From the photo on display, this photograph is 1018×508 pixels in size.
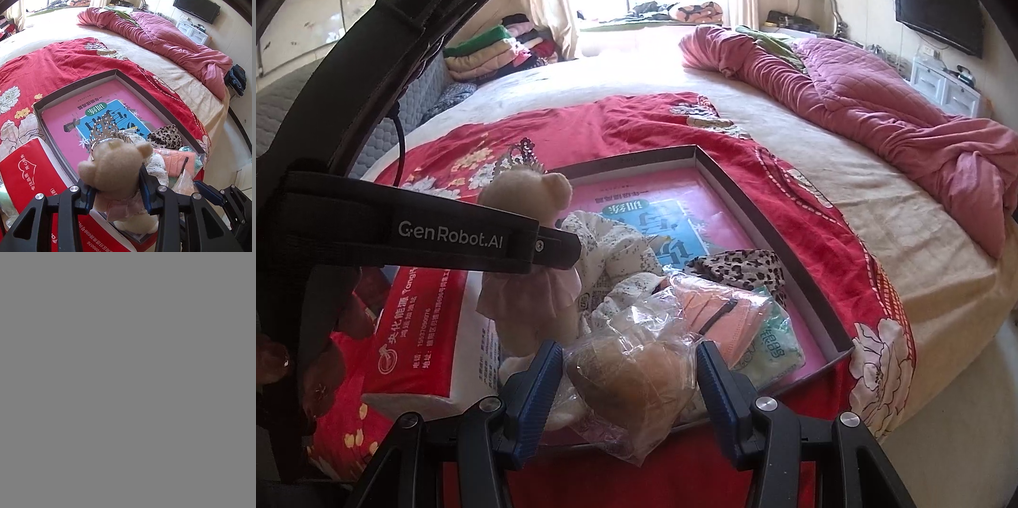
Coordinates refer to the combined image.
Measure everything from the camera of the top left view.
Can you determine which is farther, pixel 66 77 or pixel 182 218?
pixel 66 77

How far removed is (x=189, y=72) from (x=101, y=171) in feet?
2.097

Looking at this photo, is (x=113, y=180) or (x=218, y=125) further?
(x=218, y=125)

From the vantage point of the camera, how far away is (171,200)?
0.196 feet

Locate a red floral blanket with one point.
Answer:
(23, 77)

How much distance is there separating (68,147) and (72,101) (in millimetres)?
102

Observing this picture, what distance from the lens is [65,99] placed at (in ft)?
0.746

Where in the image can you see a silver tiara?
(104, 126)

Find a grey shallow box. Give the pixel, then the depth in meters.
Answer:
(56, 97), 0.211 meters

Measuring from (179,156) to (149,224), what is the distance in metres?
0.110

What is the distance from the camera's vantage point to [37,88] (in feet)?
0.782

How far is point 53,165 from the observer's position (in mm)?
100

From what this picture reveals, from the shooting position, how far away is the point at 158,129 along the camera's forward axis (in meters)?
0.222

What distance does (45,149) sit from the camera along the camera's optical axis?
107mm

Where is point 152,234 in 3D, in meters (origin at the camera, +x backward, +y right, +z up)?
(-0.114, 0.041, -0.152)

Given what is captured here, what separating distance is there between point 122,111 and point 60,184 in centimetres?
19.2

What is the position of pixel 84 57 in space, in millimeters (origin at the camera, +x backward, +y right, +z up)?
(-317, -126, 220)

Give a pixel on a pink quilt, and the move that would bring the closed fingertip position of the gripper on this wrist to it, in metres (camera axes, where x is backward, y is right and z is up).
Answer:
[168, 38], offset (-0.386, 0.257, 0.545)

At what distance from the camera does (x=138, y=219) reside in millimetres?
116

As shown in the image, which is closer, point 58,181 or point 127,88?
point 58,181

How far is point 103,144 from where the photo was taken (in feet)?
0.254

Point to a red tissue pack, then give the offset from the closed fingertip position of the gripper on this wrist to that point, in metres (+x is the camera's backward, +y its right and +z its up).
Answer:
(29, 170), offset (0.045, -0.087, 0.003)

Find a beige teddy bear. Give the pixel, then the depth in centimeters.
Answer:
(114, 167), 7.3 centimeters
